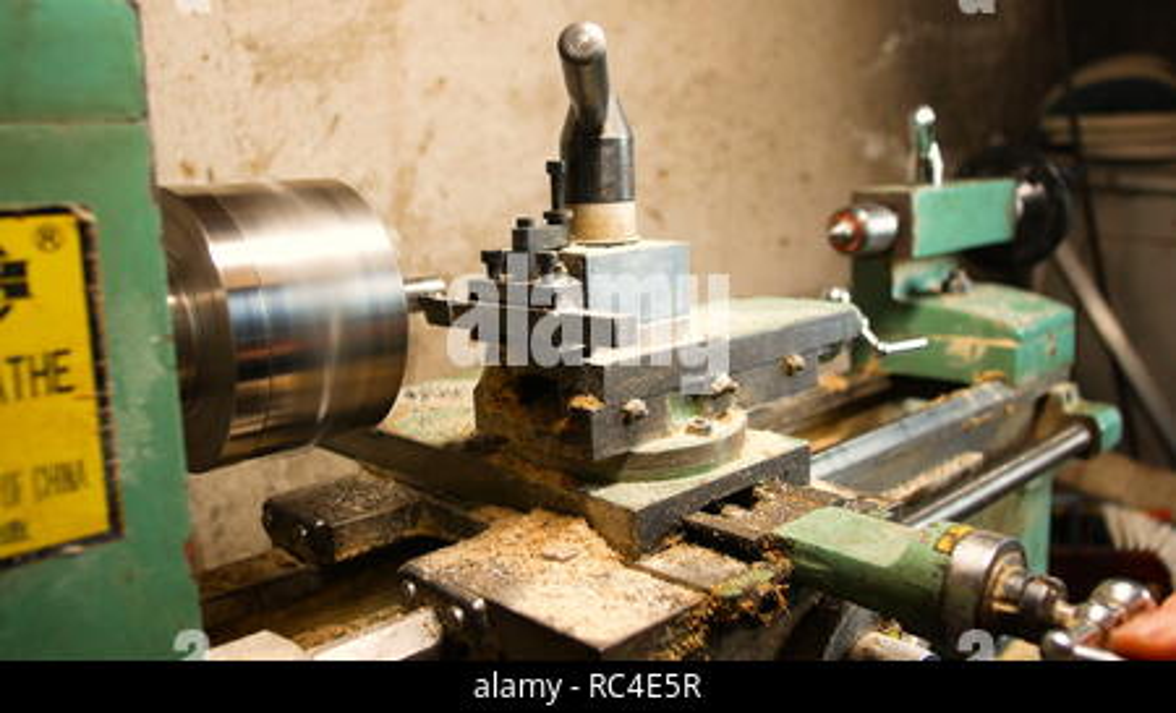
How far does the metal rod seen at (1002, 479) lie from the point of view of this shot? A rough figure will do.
About 85 centimetres.
